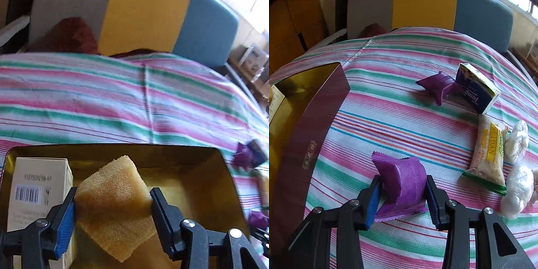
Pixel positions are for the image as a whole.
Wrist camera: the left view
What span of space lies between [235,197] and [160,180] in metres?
0.112

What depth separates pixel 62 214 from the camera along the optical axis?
76 millimetres

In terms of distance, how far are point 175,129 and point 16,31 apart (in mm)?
753

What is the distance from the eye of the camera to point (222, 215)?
0.201 meters

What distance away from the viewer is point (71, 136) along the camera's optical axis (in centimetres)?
22.0

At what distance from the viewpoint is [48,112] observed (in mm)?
231

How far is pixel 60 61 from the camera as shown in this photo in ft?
1.015

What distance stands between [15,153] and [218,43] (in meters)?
1.053

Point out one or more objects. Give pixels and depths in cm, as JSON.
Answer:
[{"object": "sponge", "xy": [116, 207], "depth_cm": 9.6}, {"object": "carton", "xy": [37, 196], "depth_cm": 10.8}, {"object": "box", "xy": [227, 175], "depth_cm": 20.5}]

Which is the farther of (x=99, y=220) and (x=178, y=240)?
(x=99, y=220)

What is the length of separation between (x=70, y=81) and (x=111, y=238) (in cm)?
27.4

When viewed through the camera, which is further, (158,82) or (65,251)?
(158,82)

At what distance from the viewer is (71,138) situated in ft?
0.714

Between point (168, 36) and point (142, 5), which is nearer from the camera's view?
point (142, 5)

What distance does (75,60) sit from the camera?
32.3 cm

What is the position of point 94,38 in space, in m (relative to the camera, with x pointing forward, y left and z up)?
(0.675, 0.172, 0.456)

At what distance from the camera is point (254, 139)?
319 mm

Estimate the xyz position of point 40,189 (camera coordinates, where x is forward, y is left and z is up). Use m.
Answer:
(0.112, 0.074, -0.043)
